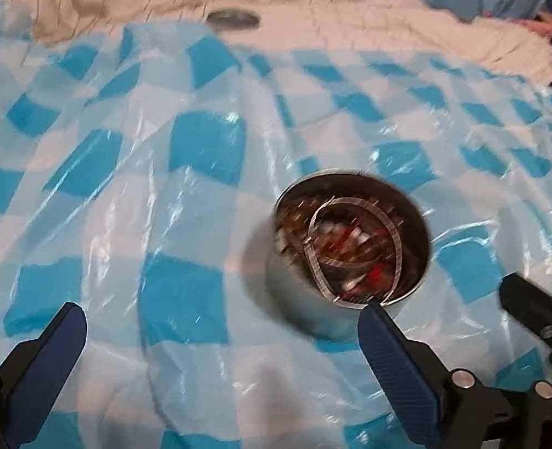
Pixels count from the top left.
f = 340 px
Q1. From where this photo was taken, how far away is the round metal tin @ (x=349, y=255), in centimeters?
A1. 21.0 centimetres

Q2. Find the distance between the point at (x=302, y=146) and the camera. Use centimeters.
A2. 29.2 centimetres

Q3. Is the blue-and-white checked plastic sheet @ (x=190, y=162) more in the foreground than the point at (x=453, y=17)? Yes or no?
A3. yes

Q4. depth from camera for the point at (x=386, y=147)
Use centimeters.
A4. 29.4 centimetres

